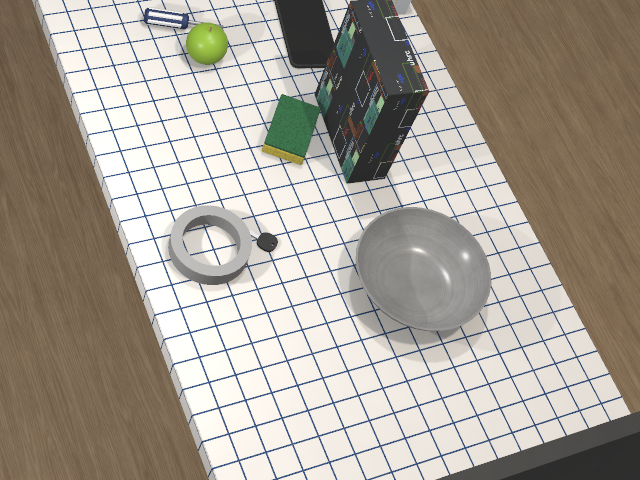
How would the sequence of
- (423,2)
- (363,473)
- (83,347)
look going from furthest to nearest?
(423,2) → (83,347) → (363,473)

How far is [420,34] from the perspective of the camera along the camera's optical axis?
6.218 feet

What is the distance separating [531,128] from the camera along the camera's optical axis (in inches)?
108.30

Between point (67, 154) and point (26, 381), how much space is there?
19.43 inches

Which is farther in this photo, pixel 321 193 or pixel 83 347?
pixel 83 347

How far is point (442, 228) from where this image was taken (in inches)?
65.90

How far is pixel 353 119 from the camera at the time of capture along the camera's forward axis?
1659 millimetres

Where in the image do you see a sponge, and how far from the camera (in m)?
[291,129], 1.708 m

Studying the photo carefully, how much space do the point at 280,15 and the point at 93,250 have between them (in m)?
0.710

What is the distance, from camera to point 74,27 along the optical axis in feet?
5.712

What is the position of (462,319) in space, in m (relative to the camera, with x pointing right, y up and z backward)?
(0.186, -0.104, -1.604)

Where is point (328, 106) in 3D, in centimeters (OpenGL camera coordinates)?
(1.2, 18.9, -173.7)

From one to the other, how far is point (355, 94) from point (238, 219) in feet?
0.754

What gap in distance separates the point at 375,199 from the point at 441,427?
34.3cm

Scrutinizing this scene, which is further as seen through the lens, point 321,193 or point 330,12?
point 330,12

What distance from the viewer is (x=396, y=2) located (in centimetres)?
187.8

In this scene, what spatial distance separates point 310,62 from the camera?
1.802m

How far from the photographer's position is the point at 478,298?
1.626m
